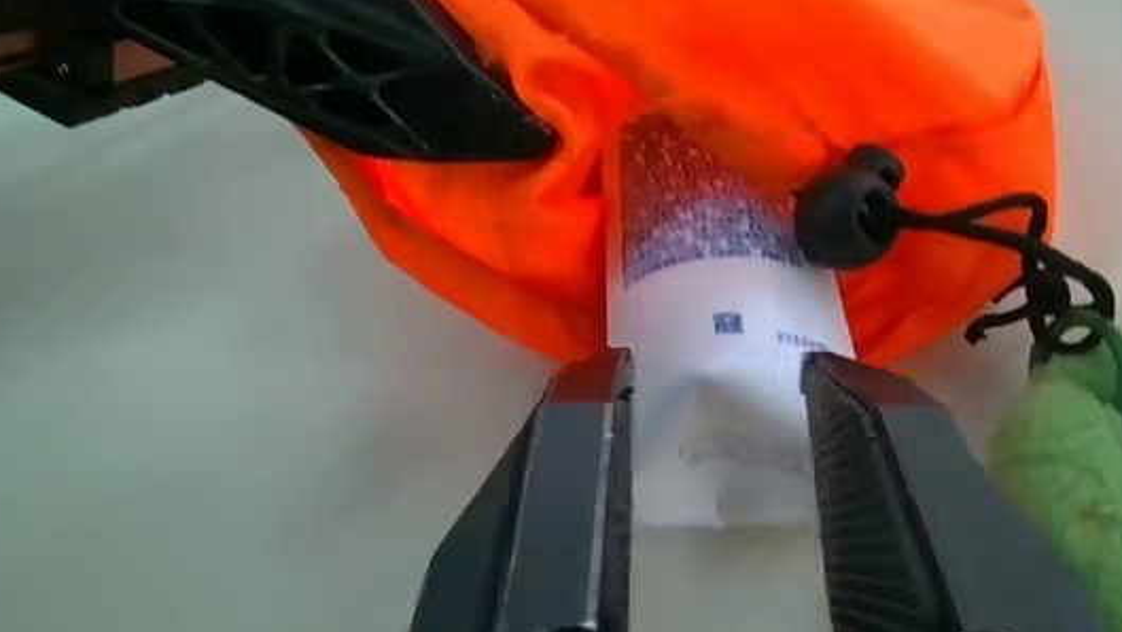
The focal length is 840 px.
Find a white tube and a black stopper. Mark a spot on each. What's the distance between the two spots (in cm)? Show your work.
White tube: at (720, 304), depth ≈ 12.3 cm
Black stopper: at (855, 208), depth ≈ 12.8 cm
Gap across the image ≈ 2.6 cm
Depth gap = 12.8 - 12.3 = 0.5 cm
Total distance = √(gap across the image² + depth gap²) = √(2.6² + 0.5²) = 2.6 cm
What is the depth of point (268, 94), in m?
0.128
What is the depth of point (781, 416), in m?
0.117
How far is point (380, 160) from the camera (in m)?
0.136
